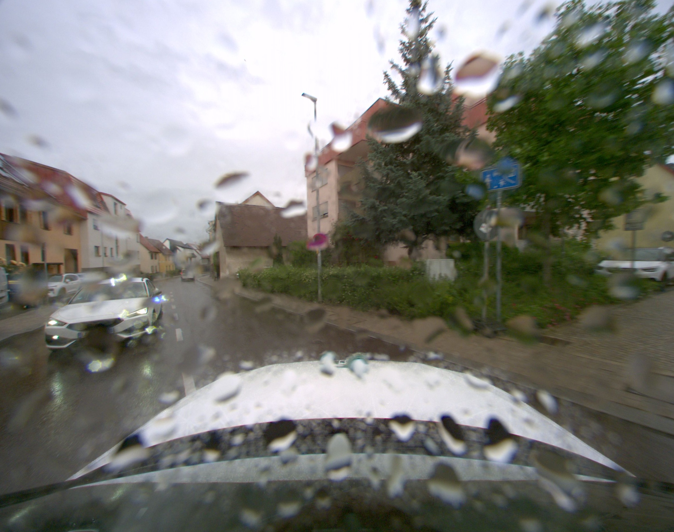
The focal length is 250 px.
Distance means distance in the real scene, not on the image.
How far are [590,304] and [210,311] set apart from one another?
11.8 meters

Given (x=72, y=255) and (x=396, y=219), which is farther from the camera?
(x=72, y=255)

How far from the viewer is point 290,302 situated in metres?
11.0

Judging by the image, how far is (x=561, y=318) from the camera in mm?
5304

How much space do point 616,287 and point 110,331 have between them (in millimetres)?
13092

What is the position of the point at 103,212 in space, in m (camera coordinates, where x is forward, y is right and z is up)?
(31.11, -29.35, 6.36)

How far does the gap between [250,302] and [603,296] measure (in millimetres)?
18185

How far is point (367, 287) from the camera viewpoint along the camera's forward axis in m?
7.94

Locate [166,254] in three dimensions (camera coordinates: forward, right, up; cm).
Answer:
(6458, -4501, 252)

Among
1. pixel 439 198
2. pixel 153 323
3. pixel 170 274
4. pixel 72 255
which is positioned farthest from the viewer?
pixel 170 274

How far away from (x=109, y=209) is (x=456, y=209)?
40.5 meters

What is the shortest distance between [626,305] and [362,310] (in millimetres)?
7123

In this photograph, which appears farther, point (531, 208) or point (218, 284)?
point (218, 284)

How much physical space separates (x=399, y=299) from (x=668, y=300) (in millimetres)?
7845

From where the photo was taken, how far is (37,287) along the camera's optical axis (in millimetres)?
12029

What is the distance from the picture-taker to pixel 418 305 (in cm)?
630

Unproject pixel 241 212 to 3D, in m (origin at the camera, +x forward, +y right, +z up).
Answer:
(30.33, -12.02, 6.12)

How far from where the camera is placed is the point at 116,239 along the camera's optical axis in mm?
33753

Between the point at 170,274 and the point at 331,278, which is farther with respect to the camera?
the point at 170,274

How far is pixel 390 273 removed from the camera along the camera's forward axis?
7.66 meters

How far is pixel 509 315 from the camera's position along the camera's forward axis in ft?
16.8

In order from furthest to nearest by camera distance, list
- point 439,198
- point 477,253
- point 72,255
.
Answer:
point 72,255 > point 477,253 > point 439,198

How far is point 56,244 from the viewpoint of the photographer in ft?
68.2
